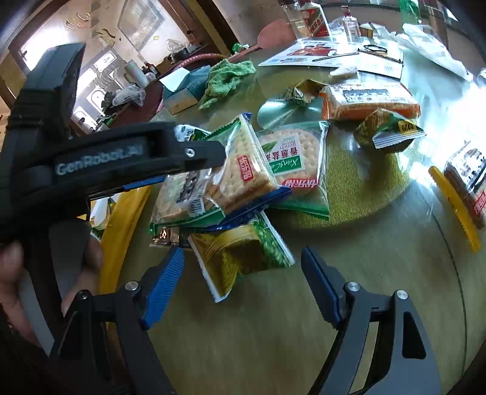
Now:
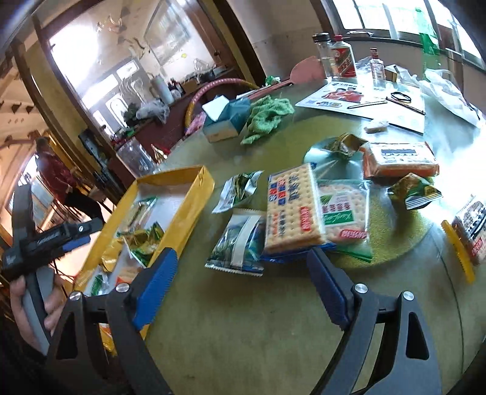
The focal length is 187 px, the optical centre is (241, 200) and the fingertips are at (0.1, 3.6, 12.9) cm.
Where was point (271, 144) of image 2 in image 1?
[230, 106]
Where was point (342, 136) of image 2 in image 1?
[296, 82]
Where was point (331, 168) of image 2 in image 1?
[288, 118]
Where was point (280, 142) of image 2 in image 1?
[239, 102]
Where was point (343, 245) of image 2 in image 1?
[290, 199]
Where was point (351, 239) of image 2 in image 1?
[299, 190]
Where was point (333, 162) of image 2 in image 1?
[290, 112]
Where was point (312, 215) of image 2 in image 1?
[251, 164]
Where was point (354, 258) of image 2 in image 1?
[306, 214]
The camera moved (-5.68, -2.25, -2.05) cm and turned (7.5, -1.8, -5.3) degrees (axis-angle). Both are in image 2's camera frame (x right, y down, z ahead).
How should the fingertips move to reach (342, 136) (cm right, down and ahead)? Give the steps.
Match in image 1: (296, 82)
Lens distortion: too large to triangulate
Depth: about 22.7 cm
Right of the camera: about 14.3 cm
Down from the camera: about -9.1 cm
From the fingertips = (right, down, depth) - fingertips = (14.3, -9.1, 22.7) - (0.1, 3.6, 12.9) = (14.2, -12.7, 9.8) cm
Between the fingers? no
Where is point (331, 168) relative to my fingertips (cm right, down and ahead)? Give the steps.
Match in image 1: (288, 118)
Lens distortion: too large to triangulate
Depth: about 24.0 cm
Right of the camera: about 12.7 cm
Down from the camera: about -4.5 cm
From the fingertips = (right, down, depth) - fingertips = (12.7, -4.5, 24.0) - (0.1, 3.6, 12.9) = (12.6, -8.1, 11.1) cm
Between the fingers? no
